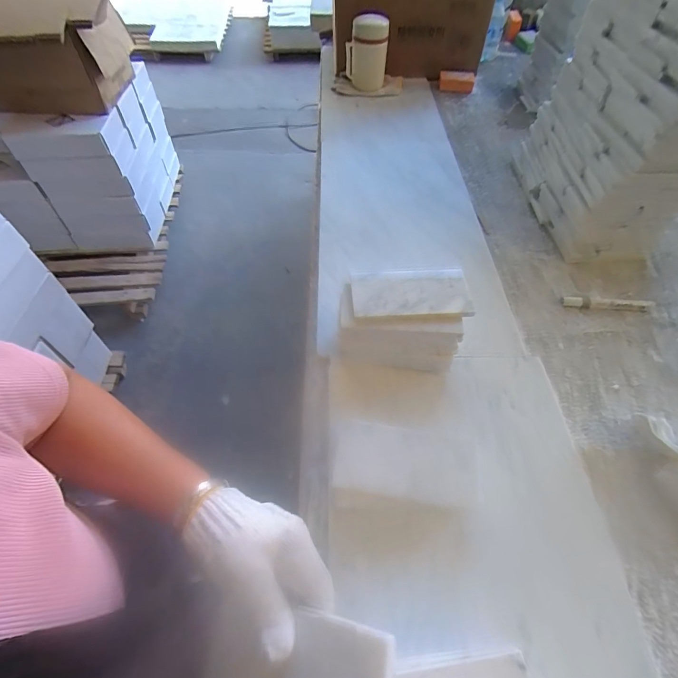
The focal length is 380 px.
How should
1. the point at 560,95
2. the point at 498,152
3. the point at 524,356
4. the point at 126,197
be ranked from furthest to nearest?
the point at 126,197
the point at 498,152
the point at 560,95
the point at 524,356

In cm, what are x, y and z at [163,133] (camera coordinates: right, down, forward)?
(-67.8, -79.3, 145.9)

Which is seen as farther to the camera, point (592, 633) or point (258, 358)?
point (258, 358)

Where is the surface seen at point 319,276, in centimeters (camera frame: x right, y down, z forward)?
(-3.2, -10.2, 62.4)

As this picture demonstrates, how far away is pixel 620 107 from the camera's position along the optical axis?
0.560 m

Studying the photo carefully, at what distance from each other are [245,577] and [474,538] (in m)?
0.249

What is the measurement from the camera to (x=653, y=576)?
39.6 centimetres

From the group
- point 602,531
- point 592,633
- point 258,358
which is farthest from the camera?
point 258,358

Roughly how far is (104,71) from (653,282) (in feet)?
4.459

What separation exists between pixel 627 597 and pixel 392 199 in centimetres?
65.7

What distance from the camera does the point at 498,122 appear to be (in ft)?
3.101

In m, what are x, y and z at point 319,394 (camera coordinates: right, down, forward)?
(-0.027, 0.077, 0.521)

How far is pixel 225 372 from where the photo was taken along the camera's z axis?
148.7 cm

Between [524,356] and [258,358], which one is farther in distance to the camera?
[258,358]

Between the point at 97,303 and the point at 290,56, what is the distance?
143.9 centimetres

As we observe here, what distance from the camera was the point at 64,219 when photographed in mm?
1317

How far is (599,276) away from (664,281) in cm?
10.2

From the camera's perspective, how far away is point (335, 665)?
0.243 metres

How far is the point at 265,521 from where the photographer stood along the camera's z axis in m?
0.297

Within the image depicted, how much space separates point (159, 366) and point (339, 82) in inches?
43.22

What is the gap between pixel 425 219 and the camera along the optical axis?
688 millimetres

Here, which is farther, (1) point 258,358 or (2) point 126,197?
(1) point 258,358

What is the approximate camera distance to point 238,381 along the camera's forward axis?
1496mm
